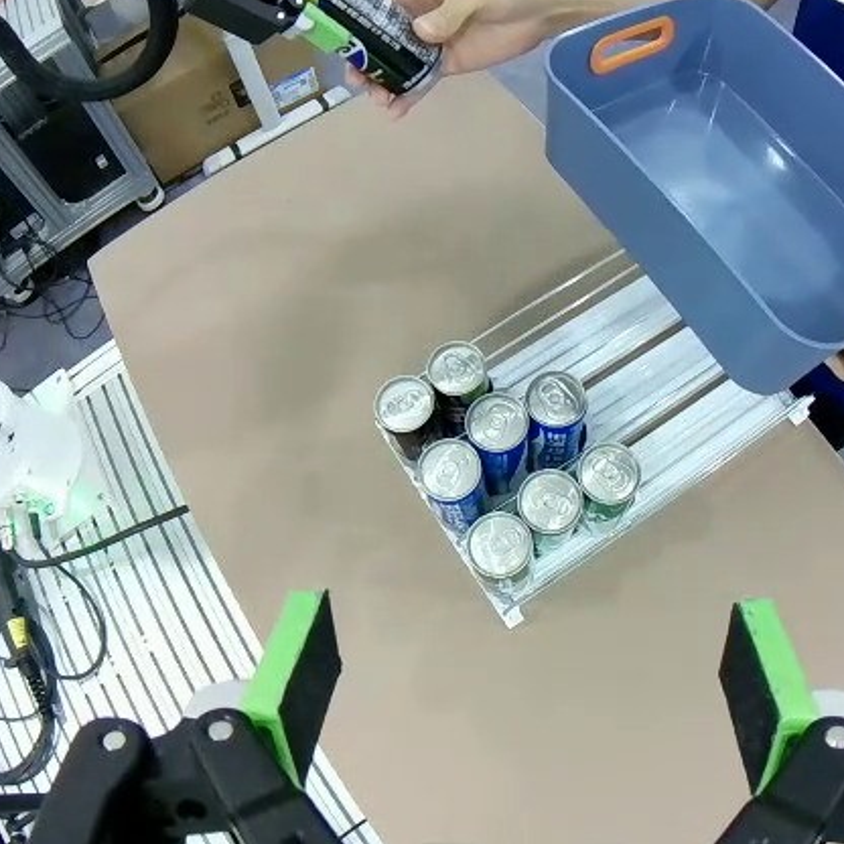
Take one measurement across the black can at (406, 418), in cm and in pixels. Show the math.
Real size ≈ 5.2 cm
Edge pixels: (385, 433), (435, 398)
Apparent size = sqrt((435 - 385)^2 + (433 - 398)^2) = 61 px
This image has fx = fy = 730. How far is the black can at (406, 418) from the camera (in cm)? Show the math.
Distance = focal length * real size / apparent size = 730 * 5.2 / 61 = 62.2 cm
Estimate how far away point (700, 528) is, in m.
0.699
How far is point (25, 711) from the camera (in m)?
0.751
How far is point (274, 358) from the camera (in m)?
0.781
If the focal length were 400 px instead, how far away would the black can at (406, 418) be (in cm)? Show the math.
Distance = focal length * real size / apparent size = 400 * 5.2 / 61 = 34.1 cm
